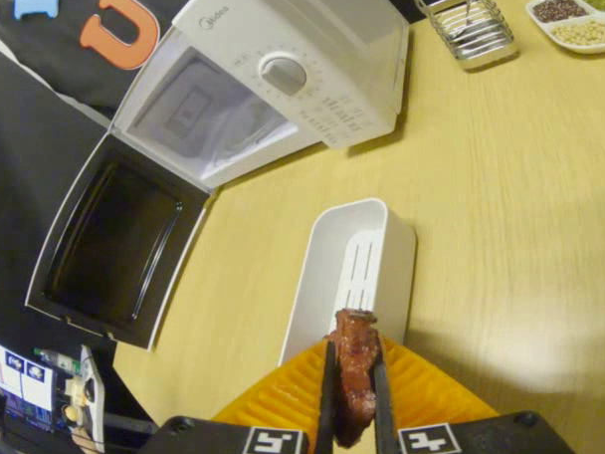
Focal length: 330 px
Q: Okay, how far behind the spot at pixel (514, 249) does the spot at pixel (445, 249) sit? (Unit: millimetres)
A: 40 millimetres.
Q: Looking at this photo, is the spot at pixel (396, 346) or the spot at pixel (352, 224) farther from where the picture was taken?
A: The spot at pixel (352, 224).
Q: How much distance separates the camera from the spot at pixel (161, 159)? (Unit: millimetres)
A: 509 millimetres.
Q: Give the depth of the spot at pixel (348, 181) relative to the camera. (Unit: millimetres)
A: 323 millimetres.
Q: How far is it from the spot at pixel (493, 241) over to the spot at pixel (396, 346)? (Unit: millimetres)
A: 109 millimetres.
